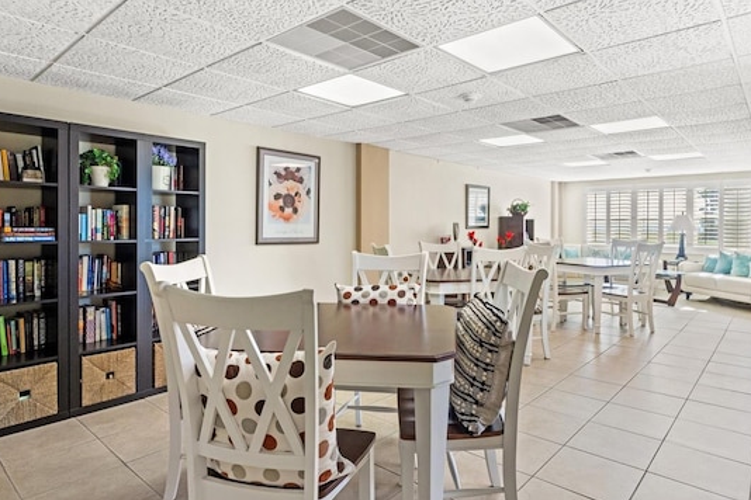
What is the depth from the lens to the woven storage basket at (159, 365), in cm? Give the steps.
Edges: (158, 342), (160, 388)
Actual size across the line of sight ≈ 34.3 cm
Apparent size = √((160 − 158)² + (388 − 342)²) = 46 px
Focal length ≈ 460 px
Depth = focal length × actual size ÷ apparent size = 460 × 34.3 ÷ 46 = 343.0 cm
